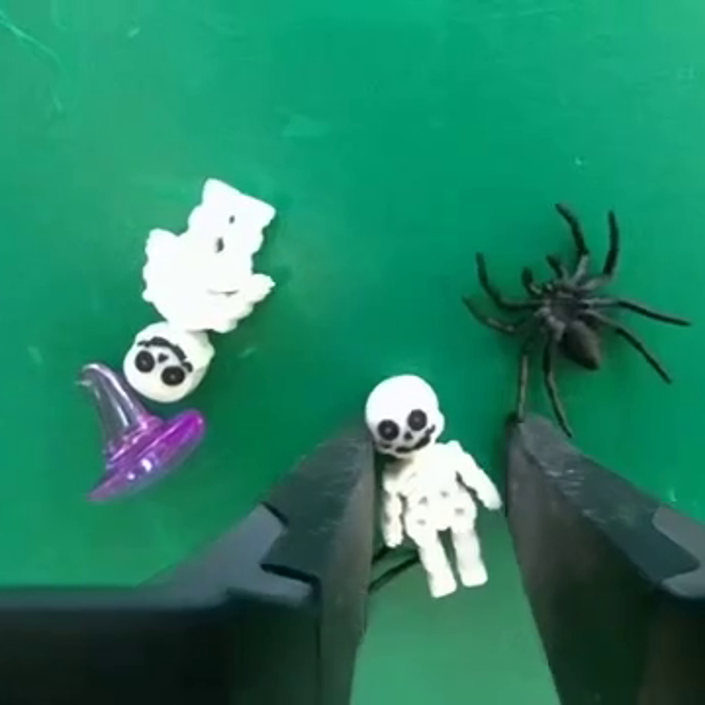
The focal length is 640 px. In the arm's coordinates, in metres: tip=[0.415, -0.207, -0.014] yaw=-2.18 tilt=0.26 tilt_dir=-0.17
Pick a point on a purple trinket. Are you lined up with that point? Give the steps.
Purple trinket: at (149, 443)
Where the gripper would land: (450, 457)
Offset right in the picture ≈ -0.046 m
Offset up in the picture ≈ 0.005 m
Picture right, in the arm's axes = (cos(yaw), sin(yaw)) = (cos(-2.18), sin(-2.18)) = (-0.572, -0.820)
Picture up, in the arm's axes = (-sin(yaw), cos(yaw)) = (0.820, -0.572)
Move = offset right × picture right + offset up × picture up = -0.046 × (-0.572, -0.820) + 0.005 × (0.820, -0.572) = (0.030, 0.035) m
Goal = tip + move = (0.415, -0.207) + (0.030, 0.035) = (0.445, -0.172) m
Distance to move = √(0.030² + 0.035²) = 0.046 m
Lined up (within 0.02 m)? 0.046 ≥ 0.02, so no
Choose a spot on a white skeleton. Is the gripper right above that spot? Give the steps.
White skeleton: at (431, 472)
Where the gripper would land: (450, 457)
Offset right in the picture ≈ -0.003 m
Offset up in the picture ≈ 0.002 m
Picture right, in the arm's axes = (cos(yaw), sin(yaw)) = (cos(-2.18), sin(-2.18)) = (-0.572, -0.820)
Picture up, in the arm's axes = (-sin(yaw), cos(yaw)) = (0.820, -0.572)
Move = offset right × picture right + offset up × picture up = -0.003 × (-0.572, -0.820) + 0.002 × (0.820, -0.572) = (0.003, 0.001) m
Goal = tip + move = (0.415, -0.207) + (0.003, 0.001) = (0.418, -0.206) m
Distance to move = √(0.003² + 0.001²) = 0.003 m
Lined up (within 0.02 m)? 0.003 < 0.02, so yes
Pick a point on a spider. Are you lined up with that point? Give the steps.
Spider: at (566, 310)
Where the gripper would land: (450, 457)
Offset right in the picture ≈ 0.016 m
Offset up in the picture ≈ 0.026 m
Picture right, in the arm's axes = (cos(yaw), sin(yaw)) = (cos(-2.18), sin(-2.18)) = (-0.572, -0.820)
Picture up, in the arm's axes = (-sin(yaw), cos(yaw)) = (0.820, -0.572)
Move = offset right × picture right + offset up × picture up = 0.016 × (-0.572, -0.820) + 0.026 × (0.820, -0.572) = (0.012, -0.028) m
Goal = tip + move = (0.415, -0.207) + (0.012, -0.028) = (0.427, -0.235) m
Distance to move = √(0.012² + (-0.028)²) = 0.030 m
Lined up (within 0.02 m)? 0.030 ≥ 0.02, so no
